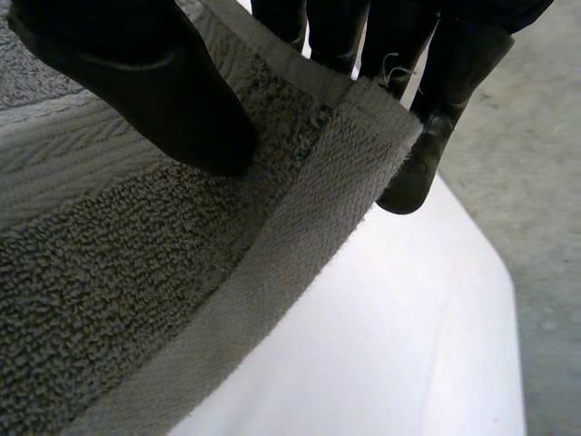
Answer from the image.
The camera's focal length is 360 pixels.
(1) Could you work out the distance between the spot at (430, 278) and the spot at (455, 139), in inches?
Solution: 10.8 in
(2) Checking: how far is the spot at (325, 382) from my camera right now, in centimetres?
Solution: 18.2 cm
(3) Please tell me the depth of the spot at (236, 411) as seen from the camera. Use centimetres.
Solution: 14.5 cm
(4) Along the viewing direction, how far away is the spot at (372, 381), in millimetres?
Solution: 207 mm
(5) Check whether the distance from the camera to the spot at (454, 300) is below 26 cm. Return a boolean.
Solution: False
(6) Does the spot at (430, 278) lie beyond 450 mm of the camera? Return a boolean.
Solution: False
